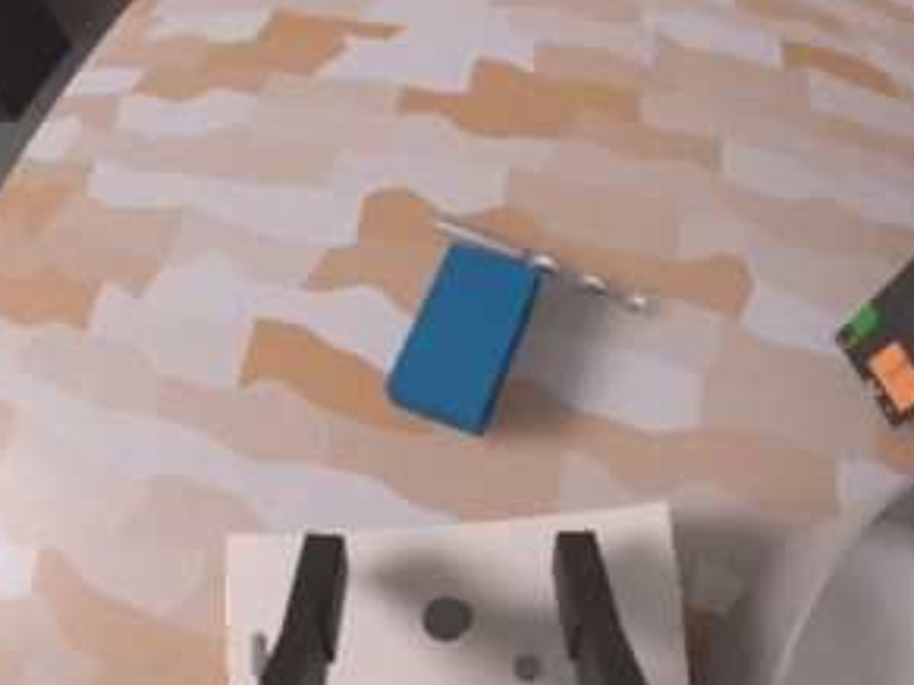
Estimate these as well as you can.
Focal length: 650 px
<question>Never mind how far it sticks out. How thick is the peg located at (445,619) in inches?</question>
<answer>0.4</answer>
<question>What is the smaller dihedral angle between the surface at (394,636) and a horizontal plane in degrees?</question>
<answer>0</answer>
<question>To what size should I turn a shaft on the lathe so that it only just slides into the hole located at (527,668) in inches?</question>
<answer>0.3</answer>
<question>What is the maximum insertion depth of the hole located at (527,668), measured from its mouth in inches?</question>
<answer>0.3</answer>
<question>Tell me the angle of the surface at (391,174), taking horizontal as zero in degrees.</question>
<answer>0</answer>
